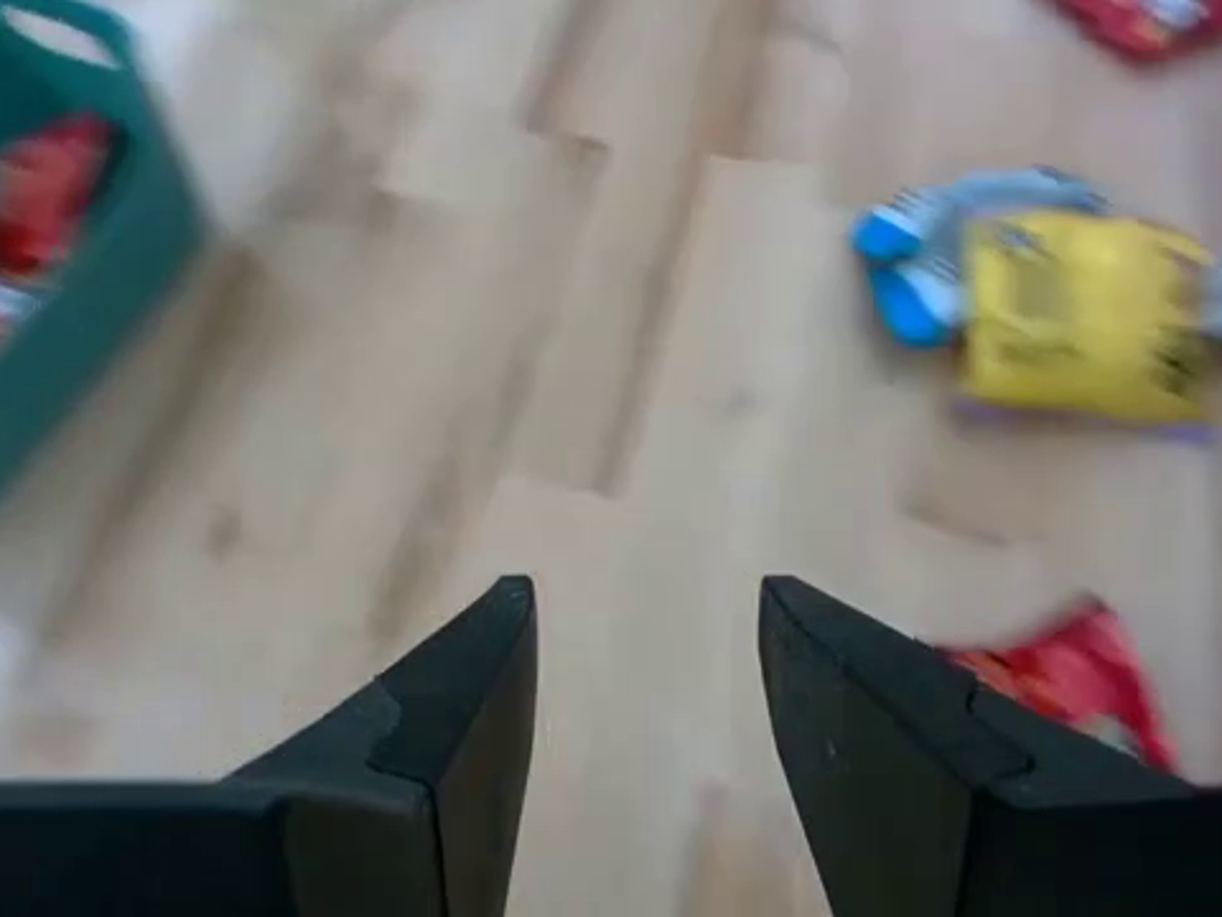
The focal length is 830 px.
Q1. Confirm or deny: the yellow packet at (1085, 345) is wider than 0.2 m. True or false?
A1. false

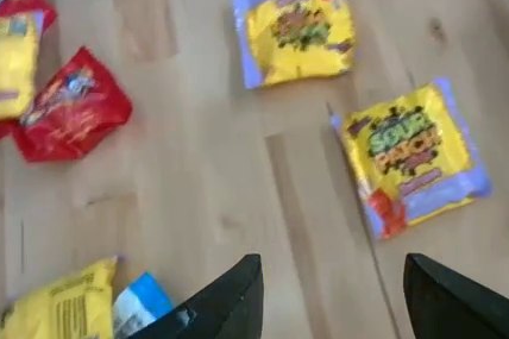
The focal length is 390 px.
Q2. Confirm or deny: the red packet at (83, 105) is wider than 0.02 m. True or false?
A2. true

